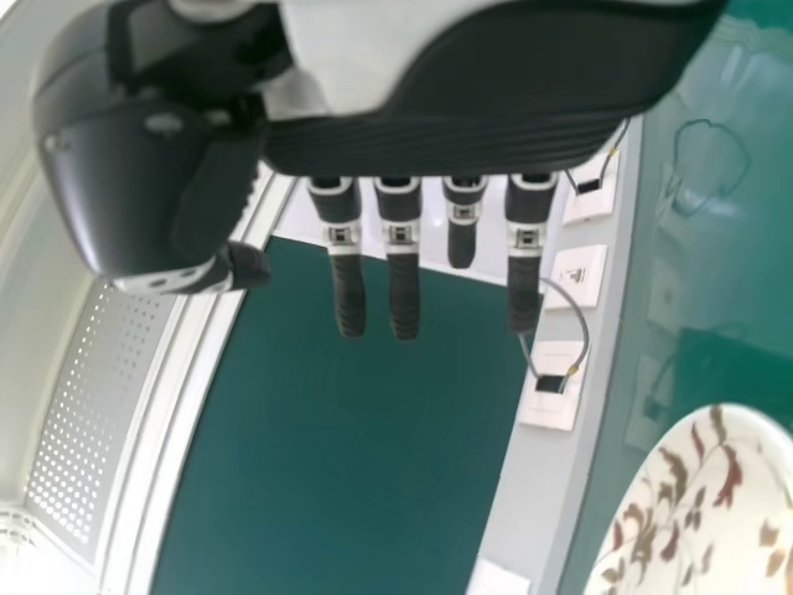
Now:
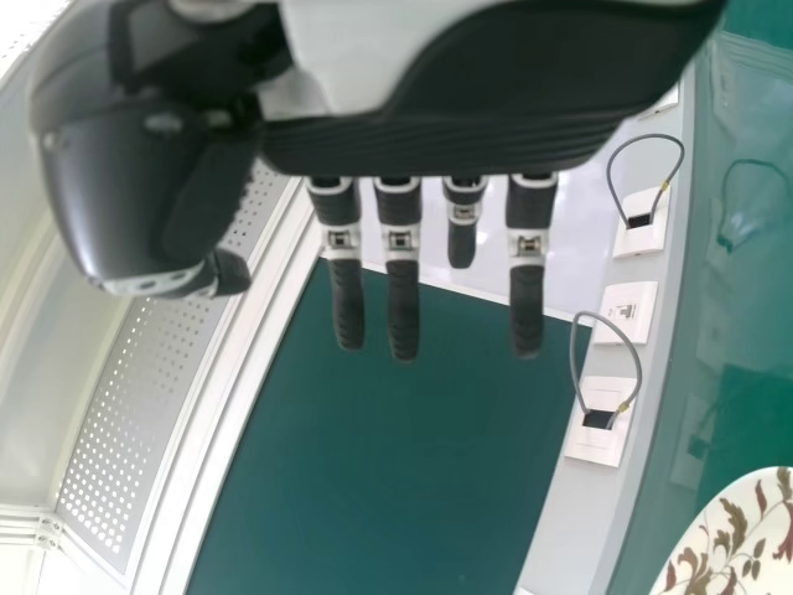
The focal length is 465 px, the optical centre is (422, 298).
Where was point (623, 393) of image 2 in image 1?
[573, 356]
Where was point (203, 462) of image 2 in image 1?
[163, 447]
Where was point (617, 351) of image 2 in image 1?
[567, 315]
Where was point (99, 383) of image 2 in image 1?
[61, 373]
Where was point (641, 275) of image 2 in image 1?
[590, 240]
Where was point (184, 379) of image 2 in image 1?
[141, 365]
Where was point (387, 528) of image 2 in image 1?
[345, 503]
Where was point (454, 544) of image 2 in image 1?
[412, 517]
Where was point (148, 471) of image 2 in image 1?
[110, 458]
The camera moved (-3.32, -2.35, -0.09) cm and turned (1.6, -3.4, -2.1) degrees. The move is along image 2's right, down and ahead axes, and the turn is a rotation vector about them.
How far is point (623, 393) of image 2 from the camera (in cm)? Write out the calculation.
Match in image 1: (573, 356)
Lens distortion: too large to triangulate
Depth: about 57.0 cm
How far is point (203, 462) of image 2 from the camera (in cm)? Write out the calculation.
Match in image 1: (163, 447)
Lens distortion: too large to triangulate
Depth: about 72.5 cm
